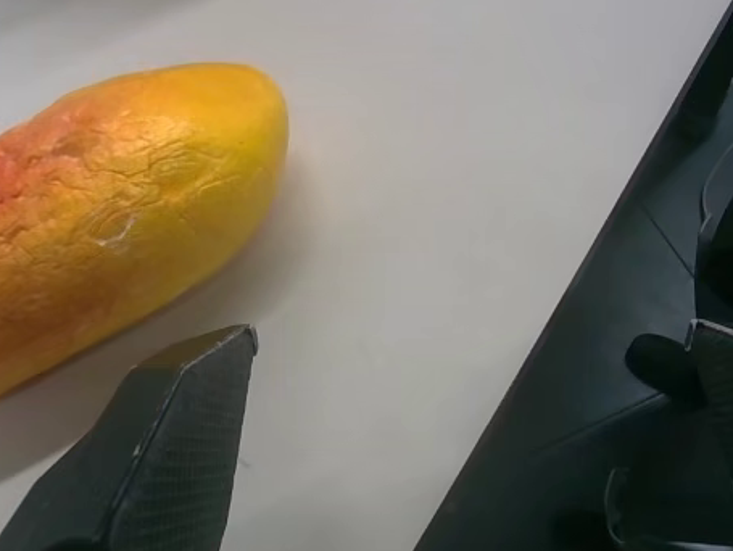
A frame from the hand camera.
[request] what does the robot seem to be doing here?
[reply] it looks like the gripper is reaching in to pick up a mango.
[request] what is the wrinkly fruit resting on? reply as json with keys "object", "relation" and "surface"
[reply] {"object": "wrinkly fruit", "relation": "on", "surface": "table"}
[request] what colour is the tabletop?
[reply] white or light grey
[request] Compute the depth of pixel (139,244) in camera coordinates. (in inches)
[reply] 5.0
